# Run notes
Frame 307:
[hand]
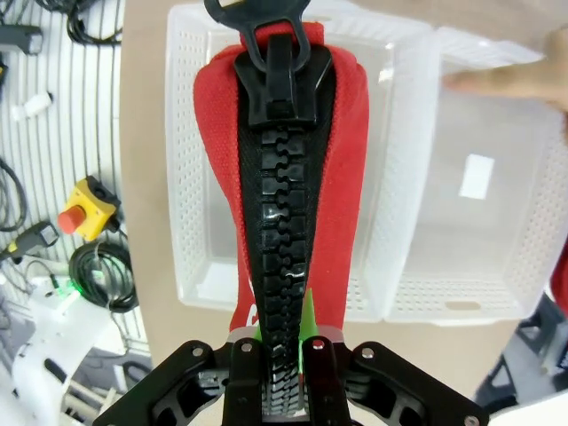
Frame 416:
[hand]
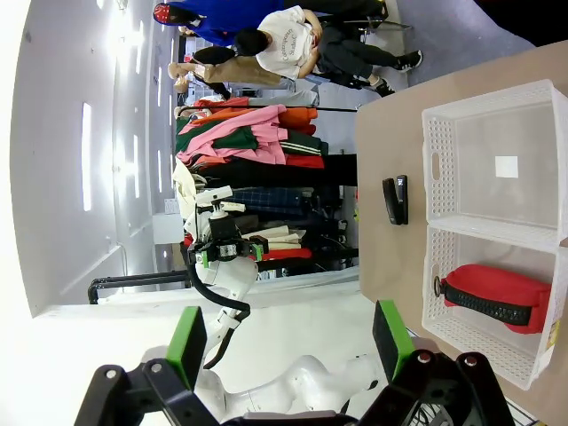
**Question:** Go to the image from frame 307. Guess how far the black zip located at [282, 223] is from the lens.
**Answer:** 0.090m

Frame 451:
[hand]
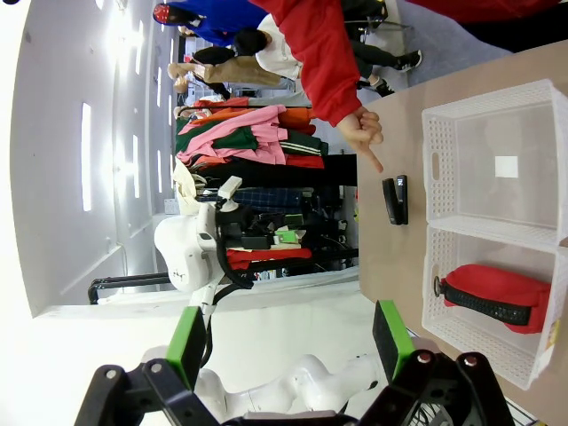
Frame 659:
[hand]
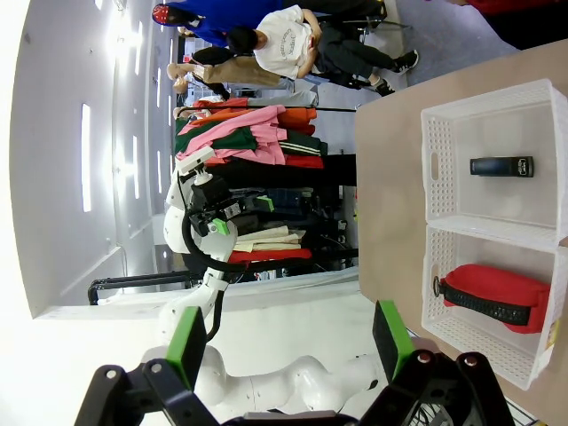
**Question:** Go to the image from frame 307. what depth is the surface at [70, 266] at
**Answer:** 0.522m

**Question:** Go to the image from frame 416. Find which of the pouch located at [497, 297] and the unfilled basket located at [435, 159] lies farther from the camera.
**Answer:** the unfilled basket

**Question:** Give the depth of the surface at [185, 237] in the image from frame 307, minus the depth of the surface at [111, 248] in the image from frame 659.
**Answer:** -3.275m

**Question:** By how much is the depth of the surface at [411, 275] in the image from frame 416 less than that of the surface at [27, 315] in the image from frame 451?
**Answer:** 0.879m

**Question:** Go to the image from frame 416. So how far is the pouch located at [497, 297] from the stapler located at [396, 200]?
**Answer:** 0.391m

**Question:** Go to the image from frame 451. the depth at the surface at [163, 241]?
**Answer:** 0.700m

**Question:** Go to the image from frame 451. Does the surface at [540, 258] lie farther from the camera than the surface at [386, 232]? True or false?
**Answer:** false

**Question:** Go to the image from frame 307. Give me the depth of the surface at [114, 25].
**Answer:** 0.378m

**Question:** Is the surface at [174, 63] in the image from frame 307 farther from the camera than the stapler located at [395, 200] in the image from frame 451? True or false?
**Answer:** false

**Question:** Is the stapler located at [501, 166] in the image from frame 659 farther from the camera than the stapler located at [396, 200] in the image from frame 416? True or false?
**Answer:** false

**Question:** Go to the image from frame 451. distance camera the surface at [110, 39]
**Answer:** 3.342m

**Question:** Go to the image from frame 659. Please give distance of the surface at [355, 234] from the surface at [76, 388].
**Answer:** 2.624m

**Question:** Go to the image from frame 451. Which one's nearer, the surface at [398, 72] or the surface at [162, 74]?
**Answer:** the surface at [398, 72]

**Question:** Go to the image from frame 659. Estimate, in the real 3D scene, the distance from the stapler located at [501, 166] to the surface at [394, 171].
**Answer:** 0.377m

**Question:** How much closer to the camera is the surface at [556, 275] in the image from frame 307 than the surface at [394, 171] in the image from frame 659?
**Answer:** 0.383m

